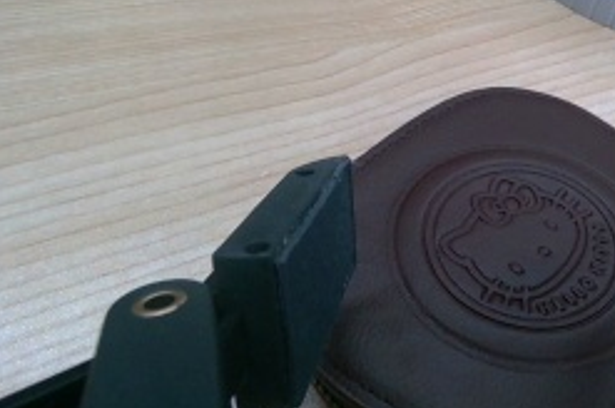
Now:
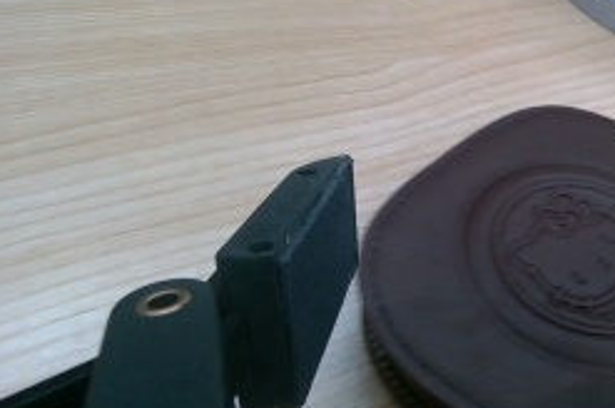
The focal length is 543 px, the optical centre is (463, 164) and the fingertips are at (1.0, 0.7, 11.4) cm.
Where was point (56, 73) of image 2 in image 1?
out of view
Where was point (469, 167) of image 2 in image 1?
[404, 156]
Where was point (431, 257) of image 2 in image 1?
[358, 254]
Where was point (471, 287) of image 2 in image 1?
[399, 284]
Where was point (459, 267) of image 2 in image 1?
[387, 262]
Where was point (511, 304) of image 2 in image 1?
[441, 300]
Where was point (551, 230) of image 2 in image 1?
[489, 218]
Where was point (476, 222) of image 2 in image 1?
[408, 214]
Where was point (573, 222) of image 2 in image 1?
[514, 209]
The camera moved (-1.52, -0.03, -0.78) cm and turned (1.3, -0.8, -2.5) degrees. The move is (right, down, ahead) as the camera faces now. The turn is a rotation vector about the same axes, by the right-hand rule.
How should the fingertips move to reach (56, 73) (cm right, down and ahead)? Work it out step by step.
In image 1: out of view, so can't triangulate
Depth ≈ 18.1 cm
Right of the camera ≈ -13.8 cm
Down from the camera ≈ -3.1 cm
From the fingertips = (right, down, depth) − fingertips = (-13.8, -3.1, 18.1) − (1.0, 0.7, 11.4) = (-14.8, -3.8, 6.7) cm
Would closing now pinch that exact spot? no
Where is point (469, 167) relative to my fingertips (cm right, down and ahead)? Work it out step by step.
In image 1: (404, 156)
Lens distortion: small
With the camera's turn undone = (404, 156) rotated by (-1.3, 0.8, 2.5) degrees = (412, 166)
Shift in x = 412 − 469 = -57 px
Pixels from centre = 412 − 463 = -51 px
Depth = (focal length × move right − pixels from centre × move ahead) / shift = (543 × (-1.52) − (-51) × (-0.78)) / (-57) = (-825.36 − 39.78) / (-57) = -865.14 / (-57) = 15.2 cm
Right of the camera = (x − centre x) × depth / focal length = (469 − 463) × 15.2 / 543 = 0.2 cm
Down from the camera = (y − centre y) × depth / focal length = (167 − 164) × 15.2 / 543 = 0.1 cm
From the fingertips = (right, down, depth) − fingertips = (0.2, 0.1, 15.2) − (1.0, 0.7, 11.4) = (-0.8, -0.6, 3.8) cm
Would closing now pinch that exact spot? no
